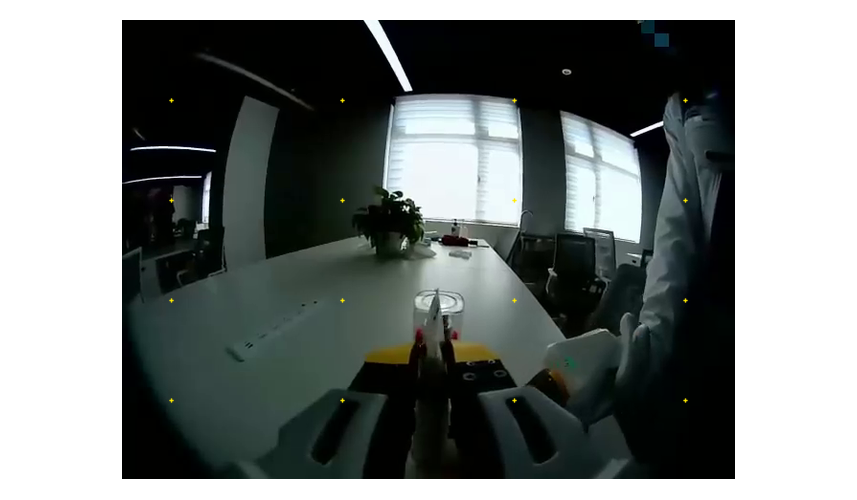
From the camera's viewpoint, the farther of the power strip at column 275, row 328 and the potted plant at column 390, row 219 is the potted plant.
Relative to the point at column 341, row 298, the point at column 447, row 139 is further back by 183.8cm.
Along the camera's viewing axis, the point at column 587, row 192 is 212.3cm out.
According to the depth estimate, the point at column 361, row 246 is 127.2cm from the camera.
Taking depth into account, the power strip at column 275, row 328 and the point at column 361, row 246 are 100.3cm apart.
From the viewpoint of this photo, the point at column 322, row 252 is 99.6cm away.
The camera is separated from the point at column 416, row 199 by 249.2cm.
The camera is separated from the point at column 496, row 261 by 101.6cm.
